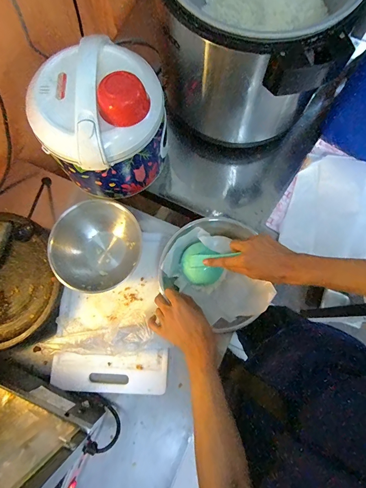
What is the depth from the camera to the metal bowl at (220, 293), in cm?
65.6
